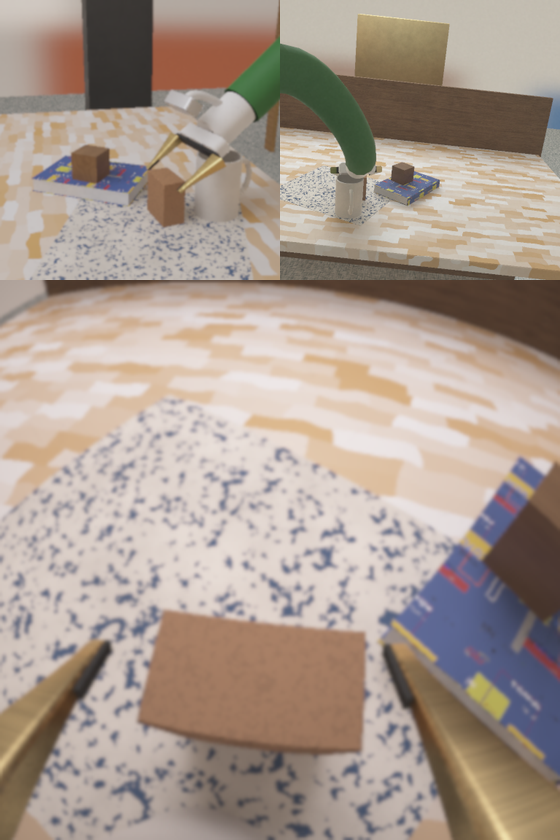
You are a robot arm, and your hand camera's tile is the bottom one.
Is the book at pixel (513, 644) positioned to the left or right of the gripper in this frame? Right!
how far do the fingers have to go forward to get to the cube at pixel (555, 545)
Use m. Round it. Something like 0.04 m.
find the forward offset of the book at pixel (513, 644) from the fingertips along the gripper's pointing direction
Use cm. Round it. The book at pixel (513, 644) is 3 cm ahead.
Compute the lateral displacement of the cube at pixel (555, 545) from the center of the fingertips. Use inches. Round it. It comes to 6 in to the right.
